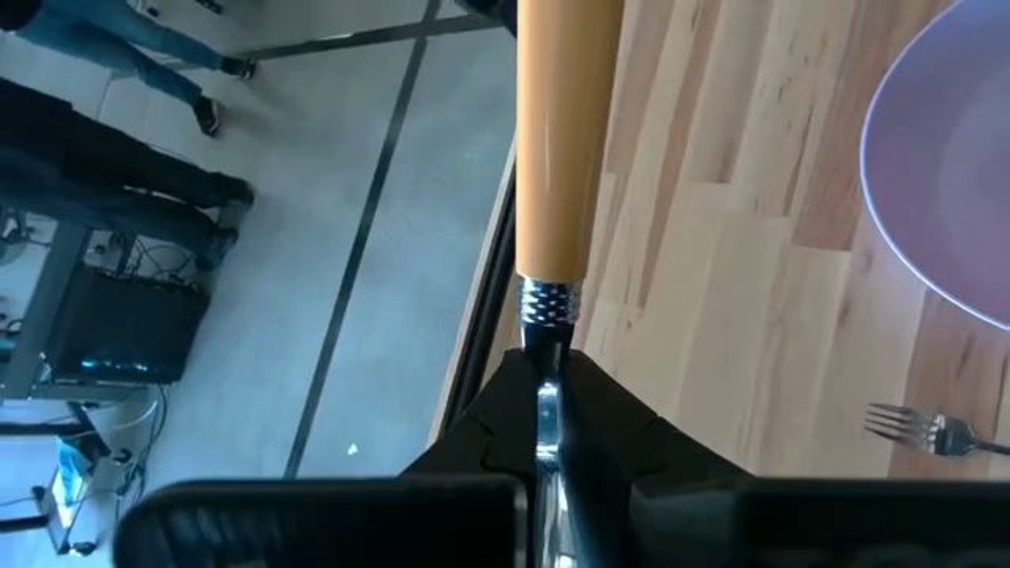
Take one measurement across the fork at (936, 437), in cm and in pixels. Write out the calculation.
Actual size ~ 2.4 cm
Endpoints: (932, 453), (943, 416)
Apparent size = sqrt((943 - 932)**2 + (453 - 416)**2) = 39 px
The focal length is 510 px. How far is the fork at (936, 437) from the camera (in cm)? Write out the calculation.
Distance = focal length * actual size / apparent size = 510 * 2.4 / 39 = 31.4 cm
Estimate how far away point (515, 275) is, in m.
0.498
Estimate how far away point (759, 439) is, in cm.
35.9
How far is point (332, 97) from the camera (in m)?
2.150
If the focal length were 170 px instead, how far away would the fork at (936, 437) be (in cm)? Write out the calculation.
Distance = focal length * actual size / apparent size = 170 * 2.4 / 39 = 10.5 cm
